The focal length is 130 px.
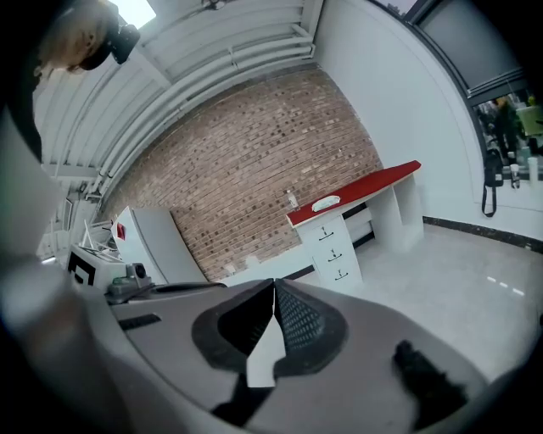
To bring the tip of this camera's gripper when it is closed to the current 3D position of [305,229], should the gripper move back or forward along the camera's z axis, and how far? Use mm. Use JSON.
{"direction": "forward", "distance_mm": 754}

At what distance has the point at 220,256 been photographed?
58.09 inches

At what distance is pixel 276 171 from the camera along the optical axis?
4.426 feet

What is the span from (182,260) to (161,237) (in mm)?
353

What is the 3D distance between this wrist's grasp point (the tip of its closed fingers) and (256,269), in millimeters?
1523

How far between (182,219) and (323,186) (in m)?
1.755

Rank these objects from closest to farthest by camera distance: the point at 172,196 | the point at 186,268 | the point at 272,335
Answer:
the point at 272,335 → the point at 186,268 → the point at 172,196

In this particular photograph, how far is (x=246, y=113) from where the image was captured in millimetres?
1261

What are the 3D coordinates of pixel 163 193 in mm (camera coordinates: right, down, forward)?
(-1476, -297, 1377)

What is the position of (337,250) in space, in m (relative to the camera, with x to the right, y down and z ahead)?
(0.465, 0.255, 0.873)

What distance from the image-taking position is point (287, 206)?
1395 mm

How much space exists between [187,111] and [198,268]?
2.087 m

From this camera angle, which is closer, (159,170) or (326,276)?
(326,276)

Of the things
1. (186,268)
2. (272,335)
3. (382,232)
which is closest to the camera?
(272,335)

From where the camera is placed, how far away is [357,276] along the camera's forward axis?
897 millimetres

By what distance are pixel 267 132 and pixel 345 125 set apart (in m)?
0.974

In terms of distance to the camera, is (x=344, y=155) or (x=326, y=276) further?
(x=344, y=155)

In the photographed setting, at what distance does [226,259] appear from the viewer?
4.857ft

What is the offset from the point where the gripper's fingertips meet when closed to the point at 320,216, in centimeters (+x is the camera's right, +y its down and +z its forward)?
(32.1, -4.9, 73.8)

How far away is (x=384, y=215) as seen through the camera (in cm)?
100.1

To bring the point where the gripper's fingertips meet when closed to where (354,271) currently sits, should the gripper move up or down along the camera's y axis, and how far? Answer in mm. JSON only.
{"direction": "down", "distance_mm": 399}

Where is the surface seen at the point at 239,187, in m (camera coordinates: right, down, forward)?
(-0.384, -0.314, 1.374)

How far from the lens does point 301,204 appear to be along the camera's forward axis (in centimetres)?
139.0

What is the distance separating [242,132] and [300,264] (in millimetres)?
1673

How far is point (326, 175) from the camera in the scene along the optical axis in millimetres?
1348

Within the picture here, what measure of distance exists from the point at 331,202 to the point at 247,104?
4.959 feet

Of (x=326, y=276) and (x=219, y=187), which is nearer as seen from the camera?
(x=326, y=276)
